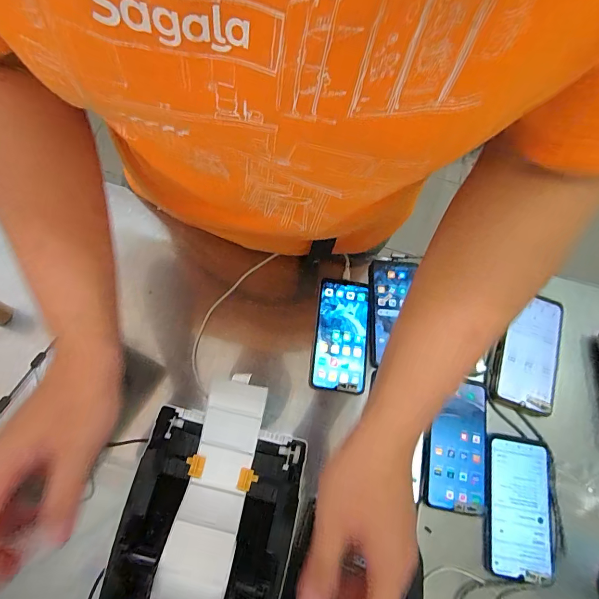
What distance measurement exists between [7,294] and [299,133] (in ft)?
1.909

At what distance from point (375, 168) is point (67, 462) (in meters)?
0.294

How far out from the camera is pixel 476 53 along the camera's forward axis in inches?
7.49

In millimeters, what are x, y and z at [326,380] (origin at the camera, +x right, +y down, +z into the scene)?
(35, 112, 526)

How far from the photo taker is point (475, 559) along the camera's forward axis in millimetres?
486

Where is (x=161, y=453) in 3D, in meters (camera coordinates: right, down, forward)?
(-0.156, 0.173, 0.414)

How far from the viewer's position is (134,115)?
0.810 feet

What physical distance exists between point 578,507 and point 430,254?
42.9cm

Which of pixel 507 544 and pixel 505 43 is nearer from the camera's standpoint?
pixel 505 43

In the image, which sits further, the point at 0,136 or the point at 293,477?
the point at 293,477

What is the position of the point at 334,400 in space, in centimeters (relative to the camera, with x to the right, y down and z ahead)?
(6.2, 19.2, 72.8)

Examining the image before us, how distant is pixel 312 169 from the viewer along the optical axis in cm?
26.6

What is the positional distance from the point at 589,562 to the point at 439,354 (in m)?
0.431

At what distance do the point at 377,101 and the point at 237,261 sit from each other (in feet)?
1.424

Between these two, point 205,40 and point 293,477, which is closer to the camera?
point 205,40

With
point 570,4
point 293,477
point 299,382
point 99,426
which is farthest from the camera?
point 299,382

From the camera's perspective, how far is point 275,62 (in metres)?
0.194

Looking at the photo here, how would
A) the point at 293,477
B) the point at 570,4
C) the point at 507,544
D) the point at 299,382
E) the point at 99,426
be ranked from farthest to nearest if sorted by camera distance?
the point at 299,382 → the point at 507,544 → the point at 293,477 → the point at 99,426 → the point at 570,4

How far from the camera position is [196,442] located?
0.421m

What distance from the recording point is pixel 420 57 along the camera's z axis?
188 millimetres

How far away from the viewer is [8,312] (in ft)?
1.669

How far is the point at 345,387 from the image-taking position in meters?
0.525

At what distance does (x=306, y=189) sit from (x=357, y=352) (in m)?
0.302
